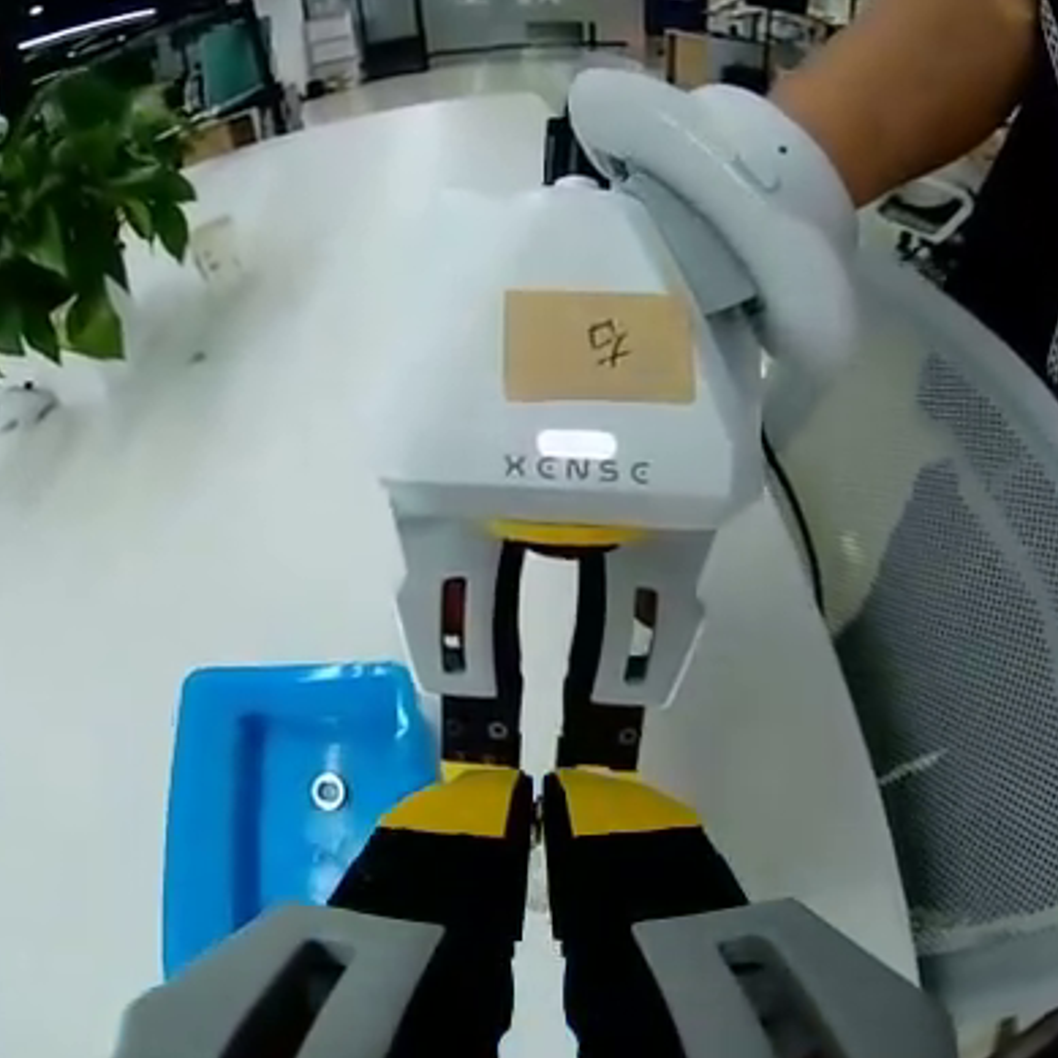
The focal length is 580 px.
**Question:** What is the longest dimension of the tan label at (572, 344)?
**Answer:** About 2.6 cm

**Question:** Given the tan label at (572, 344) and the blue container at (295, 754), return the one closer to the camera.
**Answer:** The tan label

